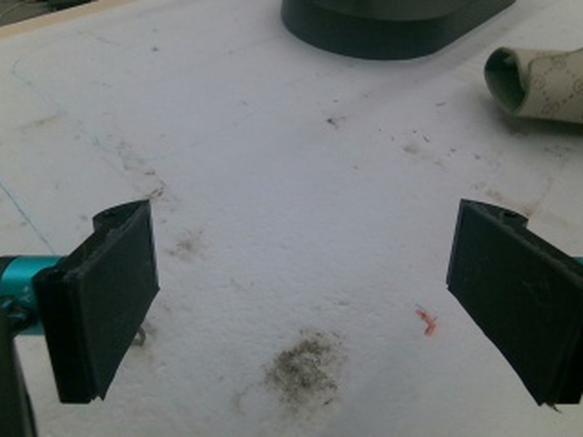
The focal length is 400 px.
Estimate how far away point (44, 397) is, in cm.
12.2
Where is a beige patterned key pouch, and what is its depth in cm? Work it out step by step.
Location: (582, 86)
Endpoints: (569, 51), (569, 121)
Apparent size = 121 - 51 = 70 px
Physical size ≈ 4.1 cm
Distance = focal length * physical size / apparent size = 400 * 4.1 / 70 = 23.4 cm
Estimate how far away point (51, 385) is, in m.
0.120
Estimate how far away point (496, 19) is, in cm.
38.4
